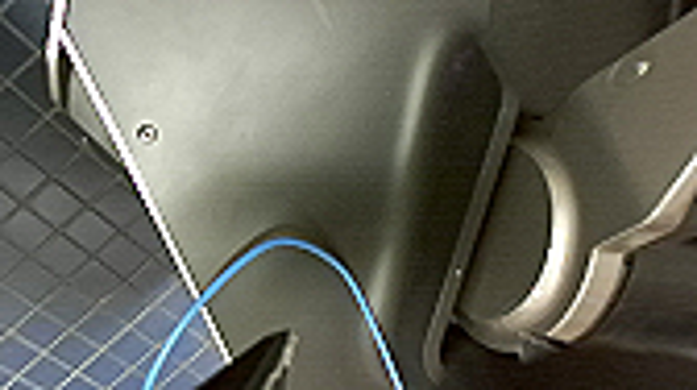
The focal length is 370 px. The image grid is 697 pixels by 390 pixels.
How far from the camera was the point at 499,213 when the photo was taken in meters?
0.207

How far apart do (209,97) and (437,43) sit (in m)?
0.136

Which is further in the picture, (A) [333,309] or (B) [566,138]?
(A) [333,309]

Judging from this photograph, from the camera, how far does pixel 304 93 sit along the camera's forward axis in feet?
0.688

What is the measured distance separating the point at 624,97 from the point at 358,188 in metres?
0.136

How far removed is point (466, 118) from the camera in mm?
216

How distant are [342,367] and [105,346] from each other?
0.459m

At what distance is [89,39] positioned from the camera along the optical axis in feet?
0.585

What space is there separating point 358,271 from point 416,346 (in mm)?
59

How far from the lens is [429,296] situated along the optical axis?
0.228m

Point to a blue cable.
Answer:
(280, 242)

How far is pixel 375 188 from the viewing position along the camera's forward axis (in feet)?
0.755

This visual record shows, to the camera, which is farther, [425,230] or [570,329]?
[425,230]

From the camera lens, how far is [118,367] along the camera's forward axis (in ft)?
1.784

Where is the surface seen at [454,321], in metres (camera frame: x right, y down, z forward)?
(0.070, 0.074, 0.235)

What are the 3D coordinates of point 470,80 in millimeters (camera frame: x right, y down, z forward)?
(75, -73, 218)

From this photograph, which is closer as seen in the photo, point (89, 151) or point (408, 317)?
point (408, 317)

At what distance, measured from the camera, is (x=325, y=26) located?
20.6 cm
